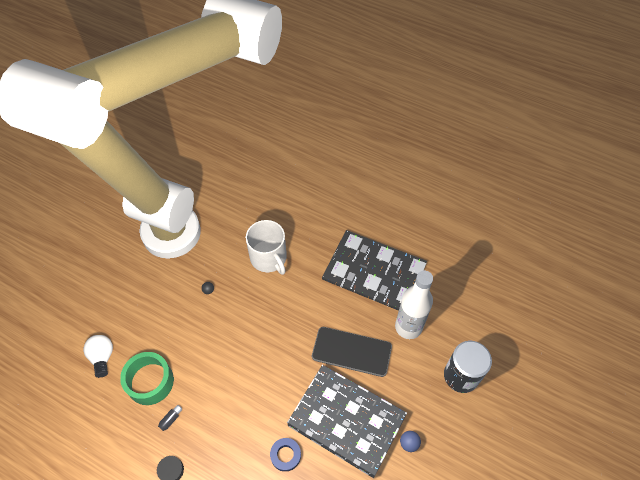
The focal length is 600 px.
**Question:** How much distance separates the camera from the spot at pixel (307, 419) (mm)? Roughly is fine. Just the number.
**Answer:** 1163

**Question:** How much distance separates the camera from the can at (467, 366) (mm)? Roughly is fine. Just the number.
**Answer:** 1137

**Question:** How much distance separates the camera from the spot at pixel (407, 305) (mm)? Roughly is fine. Just the number.
**Answer:** 1164

**Question:** How much distance separates the camera from the box at (347, 420) (mm)? Roughly is fine. Just the number.
**Answer:** 1162

